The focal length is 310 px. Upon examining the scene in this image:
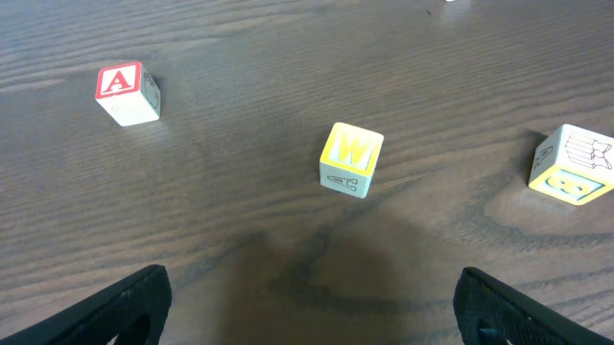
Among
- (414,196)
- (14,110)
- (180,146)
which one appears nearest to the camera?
(414,196)

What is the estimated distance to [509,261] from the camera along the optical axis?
0.173 meters

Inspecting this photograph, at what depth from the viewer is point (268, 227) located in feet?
0.620

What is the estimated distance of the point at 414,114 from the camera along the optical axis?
8.77 inches

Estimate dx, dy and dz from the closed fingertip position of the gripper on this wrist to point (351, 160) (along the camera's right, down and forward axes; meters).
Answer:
(0.024, -0.041, 0.077)

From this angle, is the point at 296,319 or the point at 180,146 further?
the point at 180,146

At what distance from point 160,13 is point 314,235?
26.1cm

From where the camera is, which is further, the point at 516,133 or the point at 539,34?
the point at 539,34

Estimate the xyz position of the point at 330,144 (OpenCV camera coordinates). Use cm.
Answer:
(1.2, -1.6, 17.7)

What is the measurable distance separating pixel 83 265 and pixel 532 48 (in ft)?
1.167

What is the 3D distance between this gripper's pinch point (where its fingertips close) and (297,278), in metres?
0.083

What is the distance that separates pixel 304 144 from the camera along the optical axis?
0.215m

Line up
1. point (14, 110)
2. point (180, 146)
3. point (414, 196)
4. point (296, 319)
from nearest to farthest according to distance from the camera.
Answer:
point (296, 319) → point (414, 196) → point (180, 146) → point (14, 110)

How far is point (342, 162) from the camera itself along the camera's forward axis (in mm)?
172

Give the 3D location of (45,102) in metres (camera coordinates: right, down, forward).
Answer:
(-0.211, -0.057, 0.246)

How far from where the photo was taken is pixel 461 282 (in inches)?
3.60

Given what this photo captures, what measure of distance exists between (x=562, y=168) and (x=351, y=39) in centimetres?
17.8

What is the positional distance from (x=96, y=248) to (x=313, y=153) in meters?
0.147

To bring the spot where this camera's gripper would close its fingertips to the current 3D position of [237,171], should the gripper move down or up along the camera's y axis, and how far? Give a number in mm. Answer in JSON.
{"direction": "up", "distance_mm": 35}

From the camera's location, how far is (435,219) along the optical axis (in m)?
0.186

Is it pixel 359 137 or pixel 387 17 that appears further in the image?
pixel 387 17

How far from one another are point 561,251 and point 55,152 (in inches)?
13.18

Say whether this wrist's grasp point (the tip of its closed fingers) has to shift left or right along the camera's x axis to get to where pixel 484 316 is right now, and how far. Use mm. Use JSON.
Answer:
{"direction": "right", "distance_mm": 46}

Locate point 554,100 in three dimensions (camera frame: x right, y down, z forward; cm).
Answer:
(17.7, -5.3, 22.3)

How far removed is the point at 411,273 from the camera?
17.3 cm

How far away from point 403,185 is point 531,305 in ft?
0.431

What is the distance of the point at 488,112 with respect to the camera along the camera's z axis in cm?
22.0
